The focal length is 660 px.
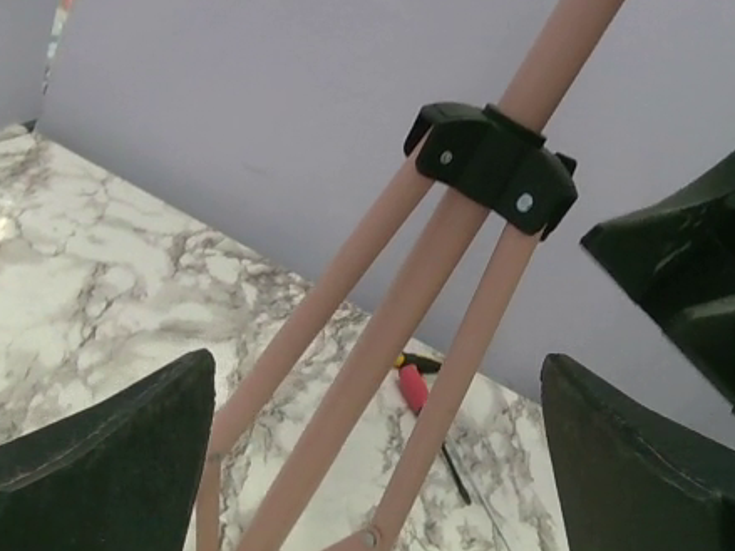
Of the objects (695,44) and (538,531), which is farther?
(695,44)

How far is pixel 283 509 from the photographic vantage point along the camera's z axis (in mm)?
292

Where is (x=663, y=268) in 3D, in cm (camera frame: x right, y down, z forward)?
(14.4, -0.3, 31.0)

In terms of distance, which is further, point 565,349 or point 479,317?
point 565,349

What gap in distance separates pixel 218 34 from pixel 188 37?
3.6cm

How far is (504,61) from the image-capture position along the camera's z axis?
2.264ft

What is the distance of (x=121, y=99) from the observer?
78.4 cm

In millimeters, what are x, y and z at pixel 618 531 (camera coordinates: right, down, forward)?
(37, 38, 94)

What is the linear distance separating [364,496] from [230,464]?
11.2 centimetres

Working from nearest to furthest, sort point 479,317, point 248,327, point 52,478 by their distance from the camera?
point 52,478 → point 479,317 → point 248,327

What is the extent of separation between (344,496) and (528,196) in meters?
0.361

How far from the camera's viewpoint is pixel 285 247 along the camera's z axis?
81.3cm

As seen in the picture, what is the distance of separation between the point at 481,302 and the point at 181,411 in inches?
5.24

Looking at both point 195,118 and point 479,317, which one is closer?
point 479,317

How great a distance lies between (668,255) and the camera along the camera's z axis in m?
0.305

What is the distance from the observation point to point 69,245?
2.036 ft

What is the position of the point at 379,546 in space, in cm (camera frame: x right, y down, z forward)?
(0.5, 11.0, 26.5)

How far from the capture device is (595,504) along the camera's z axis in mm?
105

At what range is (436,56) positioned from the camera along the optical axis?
2.298ft

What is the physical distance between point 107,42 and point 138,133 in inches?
4.08

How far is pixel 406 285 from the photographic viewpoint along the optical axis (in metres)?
0.249

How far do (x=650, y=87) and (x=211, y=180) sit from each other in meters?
0.506

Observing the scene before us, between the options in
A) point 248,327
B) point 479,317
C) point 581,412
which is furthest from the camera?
point 248,327
